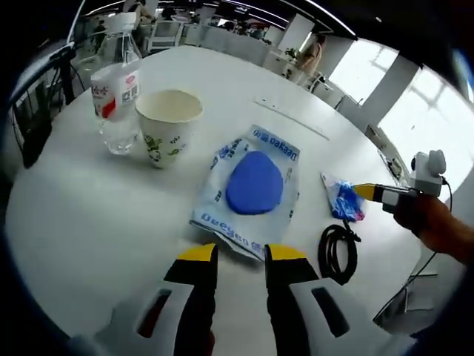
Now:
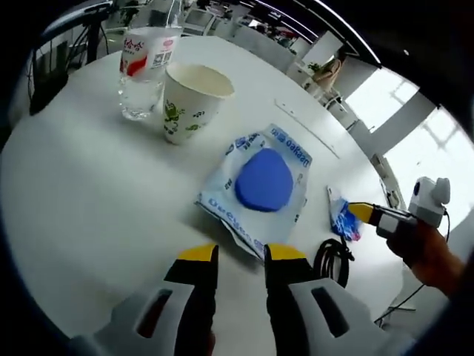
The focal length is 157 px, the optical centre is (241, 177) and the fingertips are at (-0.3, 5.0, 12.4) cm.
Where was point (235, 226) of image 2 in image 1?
[231, 235]
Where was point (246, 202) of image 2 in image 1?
[238, 210]
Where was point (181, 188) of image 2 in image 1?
[173, 208]
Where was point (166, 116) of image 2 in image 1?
[147, 146]
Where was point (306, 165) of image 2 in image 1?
[294, 159]
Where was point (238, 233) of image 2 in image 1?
[235, 241]
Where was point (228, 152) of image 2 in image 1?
[213, 165]
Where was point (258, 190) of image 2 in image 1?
[248, 195]
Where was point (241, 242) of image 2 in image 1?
[238, 247]
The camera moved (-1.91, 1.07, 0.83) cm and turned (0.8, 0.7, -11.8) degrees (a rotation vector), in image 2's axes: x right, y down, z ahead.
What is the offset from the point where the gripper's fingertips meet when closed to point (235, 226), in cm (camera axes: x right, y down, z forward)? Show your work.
In image 1: (231, 235)
Lens distortion: too large to triangulate
Depth by eye ≈ 13.4 cm
Right of the camera ≈ -0.5 cm
Down from the camera ≈ 4.4 cm
Offset = (right, down, depth) - fingertips = (-0.5, 4.4, 13.4) - (-0.3, 5.0, 12.4) = (-0.2, -0.6, 1.0) cm
Between the fingers? maybe
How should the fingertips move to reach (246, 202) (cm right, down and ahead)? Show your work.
In image 1: (238, 210)
Lens distortion: small
Corrected for the turn = (238, 210) rotated by (-0.8, -0.7, 11.8) degrees = (229, 211)
Disparity in x = 229 - 246 = -17 px
Pixels from centre = 229 - 241 = -12 px
Depth = (focal length * move right - pixels from centre * move ahead) / disparity = (157 * (-1.91) - (-12) * 0.83) / (-17) = (-299.87 - (-9.96)) / (-17) = -289.91 / (-17) = 17.1 cm
Right of the camera = (x - centre x) * depth / focal length = (246 - 241) * 17.1 / 157 = 0.5 cm
Down from the camera = (y - centre y) * depth / focal length = (202 - 177) * 17.1 / 157 = 2.7 cm
Offset = (right, down, depth) - fingertips = (0.5, 2.7, 17.1) - (-0.3, 5.0, 12.4) = (0.8, -2.3, 4.7) cm
Between the fingers? no
